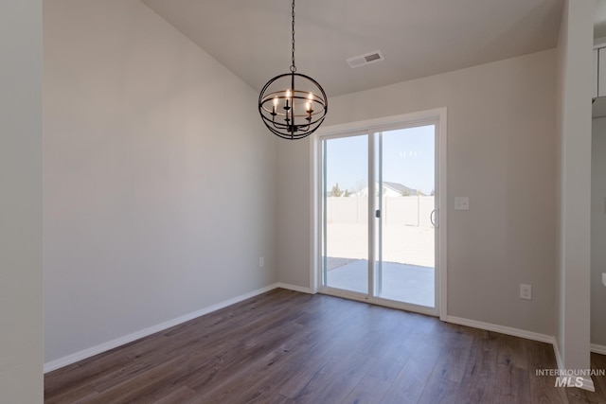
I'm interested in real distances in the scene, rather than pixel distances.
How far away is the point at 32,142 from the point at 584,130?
9.18 ft

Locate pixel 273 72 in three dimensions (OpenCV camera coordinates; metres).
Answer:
(-0.36, -1.57, 3.70)

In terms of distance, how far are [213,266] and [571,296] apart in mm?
3248

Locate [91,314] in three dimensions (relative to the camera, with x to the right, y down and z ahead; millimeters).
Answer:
(-1771, 943, 2568)

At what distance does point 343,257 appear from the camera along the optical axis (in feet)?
13.5

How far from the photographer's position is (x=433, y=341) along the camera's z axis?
109 inches

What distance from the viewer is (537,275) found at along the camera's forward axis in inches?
109

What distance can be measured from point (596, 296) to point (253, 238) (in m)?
3.50

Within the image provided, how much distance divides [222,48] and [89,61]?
1359 mm

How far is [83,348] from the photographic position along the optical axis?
8.27 feet

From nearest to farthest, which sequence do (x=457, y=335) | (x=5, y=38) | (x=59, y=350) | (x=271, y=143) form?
(x=5, y=38)
(x=59, y=350)
(x=457, y=335)
(x=271, y=143)

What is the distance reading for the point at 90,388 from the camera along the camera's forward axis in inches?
83.8

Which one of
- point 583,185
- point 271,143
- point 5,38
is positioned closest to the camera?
point 5,38

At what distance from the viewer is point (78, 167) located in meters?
2.49

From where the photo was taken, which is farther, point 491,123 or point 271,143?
point 271,143

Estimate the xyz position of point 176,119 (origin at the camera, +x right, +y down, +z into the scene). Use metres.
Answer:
(-1.32, -0.86, 3.21)

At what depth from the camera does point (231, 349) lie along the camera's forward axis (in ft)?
8.75

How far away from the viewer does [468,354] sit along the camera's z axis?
2.53 meters

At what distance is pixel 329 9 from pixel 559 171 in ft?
7.62

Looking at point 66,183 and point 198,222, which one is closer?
point 66,183

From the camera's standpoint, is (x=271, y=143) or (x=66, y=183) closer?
(x=66, y=183)

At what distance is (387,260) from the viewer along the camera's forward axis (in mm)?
3754

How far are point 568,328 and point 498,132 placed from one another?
175cm
